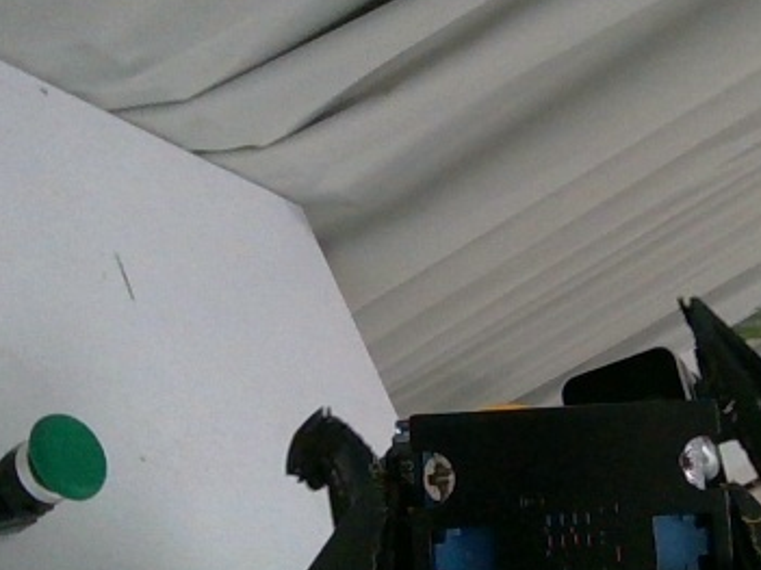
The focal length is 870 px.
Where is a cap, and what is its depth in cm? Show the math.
Location: (66, 451)
Endpoints: (67, 415), (67, 497)
Size in pixels = 497 - 415 = 82 px
Physical size: about 3.4 cm
Distance = focal length * physical size / size in pixels = 870 * 3.4 / 82 = 36.1 cm
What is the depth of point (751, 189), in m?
1.358
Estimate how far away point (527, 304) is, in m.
1.321
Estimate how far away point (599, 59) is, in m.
0.907
